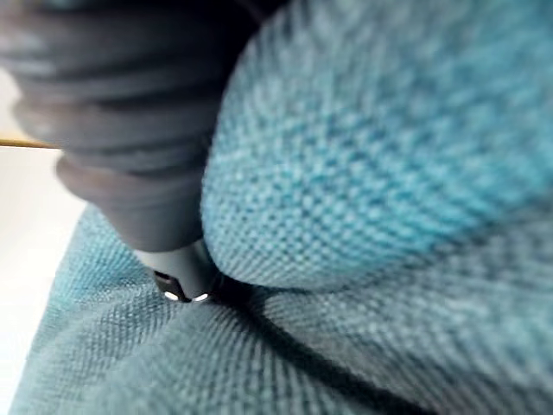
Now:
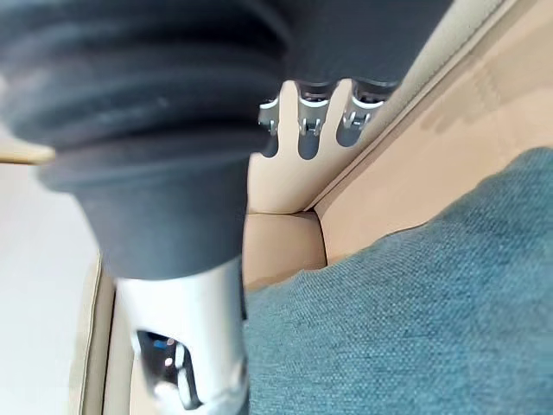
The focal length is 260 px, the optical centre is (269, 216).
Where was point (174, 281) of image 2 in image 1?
moved
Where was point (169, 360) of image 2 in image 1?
moved
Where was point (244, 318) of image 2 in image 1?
on the gripper
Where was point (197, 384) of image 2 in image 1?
moved
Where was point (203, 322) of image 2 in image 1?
moved
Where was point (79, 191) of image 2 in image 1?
on the gripper
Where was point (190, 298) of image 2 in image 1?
moved
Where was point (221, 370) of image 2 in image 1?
moved
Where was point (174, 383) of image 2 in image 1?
moved
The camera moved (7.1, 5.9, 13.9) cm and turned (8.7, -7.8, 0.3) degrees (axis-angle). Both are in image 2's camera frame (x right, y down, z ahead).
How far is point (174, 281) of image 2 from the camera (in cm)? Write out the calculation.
In image 1: it moved, so can't triangulate
Depth by eye ≈ 6.0 cm
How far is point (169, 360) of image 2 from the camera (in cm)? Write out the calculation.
In image 1: it moved, so can't triangulate
Depth by eye ≈ 6.6 cm
